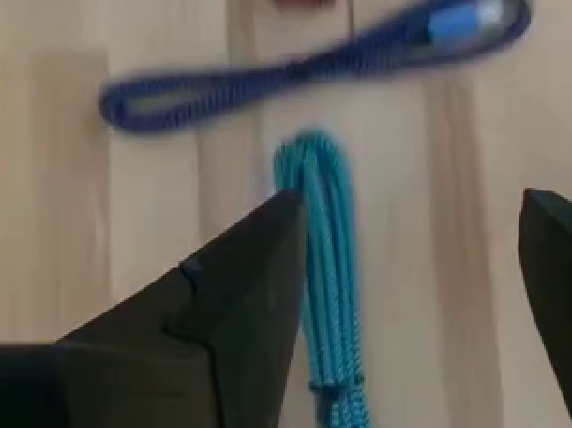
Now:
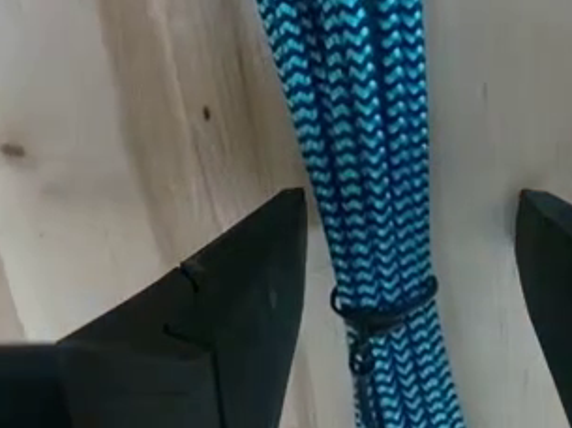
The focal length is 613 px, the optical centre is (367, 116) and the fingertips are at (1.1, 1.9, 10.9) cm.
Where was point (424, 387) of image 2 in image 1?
out of view
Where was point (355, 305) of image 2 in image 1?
[320, 384]
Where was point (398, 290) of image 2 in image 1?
[345, 374]
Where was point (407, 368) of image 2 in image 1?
out of view
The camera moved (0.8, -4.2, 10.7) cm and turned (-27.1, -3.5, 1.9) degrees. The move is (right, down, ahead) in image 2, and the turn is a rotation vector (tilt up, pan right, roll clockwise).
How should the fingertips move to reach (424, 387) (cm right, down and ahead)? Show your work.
Same point in image 1: out of view, so can't triangulate
Depth ≈ 11.3 cm
Right of the camera = (x − centre x) × depth / focal length = (424 − 367) × 11.3 / 613 = 1.1 cm
Down from the camera = (y − centre y) × depth / focal length = (387 − 116) × 11.3 / 613 = 5.0 cm
From the fingertips = (right, down, depth) − fingertips = (1.1, 5.0, 11.3) − (1.1, 1.9, 10.9) = (0.0, 3.1, 0.4) cm
Between the fingers? no
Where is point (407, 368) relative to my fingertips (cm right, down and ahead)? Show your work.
Same point in image 1: out of view, so can't triangulate
Depth ≈ 11.1 cm
Right of the camera = (x − centre x) × depth / focal length = (407 − 367) × 11.1 / 613 = 0.7 cm
Down from the camera = (y − centre y) × depth / focal length = (368 − 116) × 11.1 / 613 = 4.6 cm
From the fingertips = (right, down, depth) − fingertips = (0.7, 4.6, 11.1) − (1.1, 1.9, 10.9) = (-0.4, 2.7, 0.2) cm
Between the fingers? no
